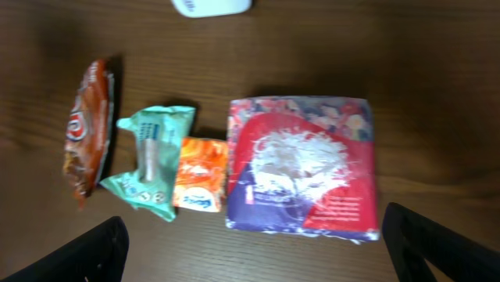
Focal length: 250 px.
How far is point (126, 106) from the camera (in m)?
0.315
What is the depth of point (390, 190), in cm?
25.6
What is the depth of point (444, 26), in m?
0.266
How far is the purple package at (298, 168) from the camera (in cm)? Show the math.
True size ~ 12.2 cm
Opposite edges: (230, 167), (373, 170)
Size in the image = sqrt((373 - 230)**2 + (170 - 167)**2) = 143 px
Distance = focal length * true size / size in the image = 250 * 12.2 / 143 = 21.3 cm
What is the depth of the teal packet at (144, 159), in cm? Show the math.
True size ~ 11.1 cm
Opposite edges: (136, 208), (155, 105)
Size in the image = sqrt((155 - 136)**2 + (208 - 105)**2) = 105 px
Distance = focal length * true size / size in the image = 250 * 11.1 / 105 = 26.4 cm
